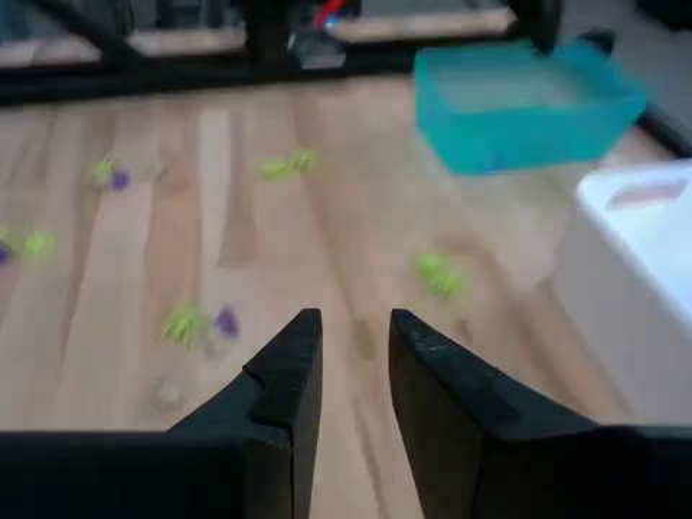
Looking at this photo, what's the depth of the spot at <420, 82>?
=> About 455 mm.
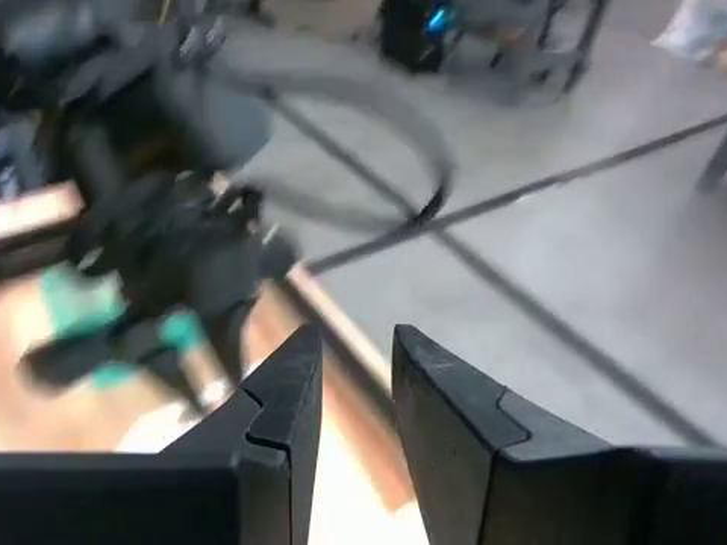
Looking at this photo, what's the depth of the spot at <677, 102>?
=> About 3423 mm.
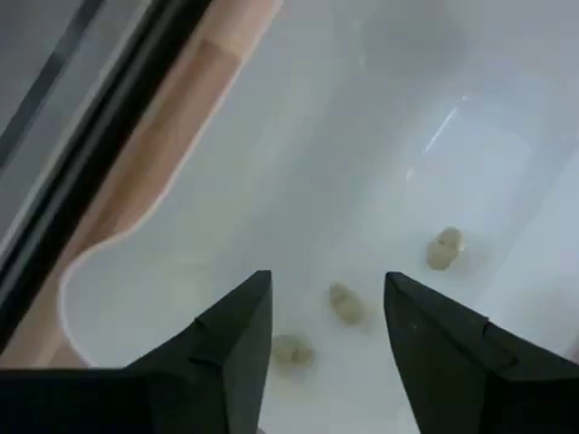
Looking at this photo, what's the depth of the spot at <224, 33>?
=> About 216 mm.
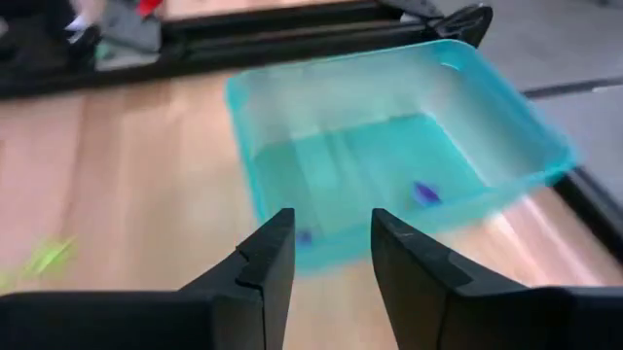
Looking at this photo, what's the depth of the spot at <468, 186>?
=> About 243 mm.
